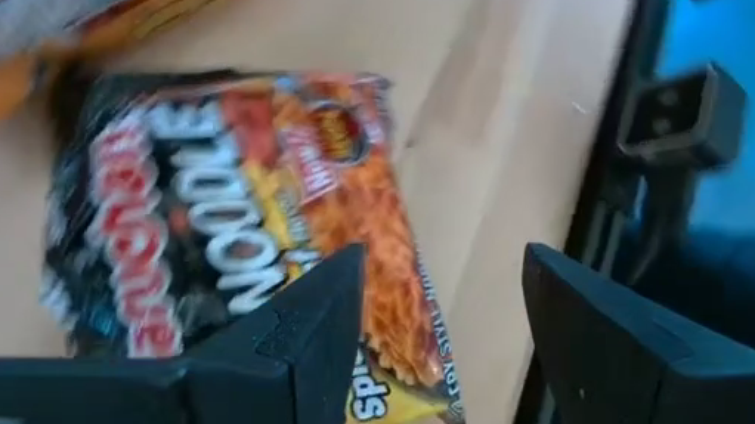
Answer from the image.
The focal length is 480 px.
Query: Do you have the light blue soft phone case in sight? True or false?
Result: false
Query: At which pixel can you see the black-and-orange packet, and how far away, in meters? If something is missing from the image, reply "N/A".
Result: (229, 247), 0.142 m
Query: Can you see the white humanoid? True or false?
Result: false
